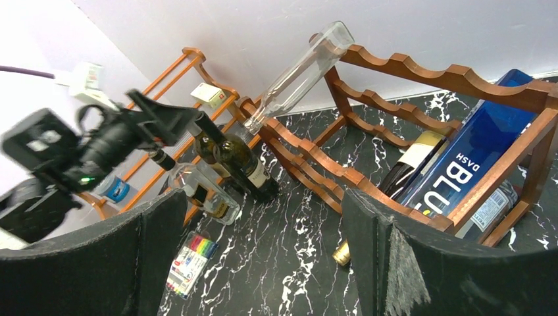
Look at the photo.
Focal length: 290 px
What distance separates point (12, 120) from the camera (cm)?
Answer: 68.9 cm.
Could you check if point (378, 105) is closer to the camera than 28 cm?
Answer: No.
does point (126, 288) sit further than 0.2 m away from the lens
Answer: No.
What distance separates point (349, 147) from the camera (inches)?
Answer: 28.5 in.
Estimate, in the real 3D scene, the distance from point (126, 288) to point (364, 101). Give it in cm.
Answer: 60.2 cm.
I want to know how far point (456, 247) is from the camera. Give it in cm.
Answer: 7.1 cm.
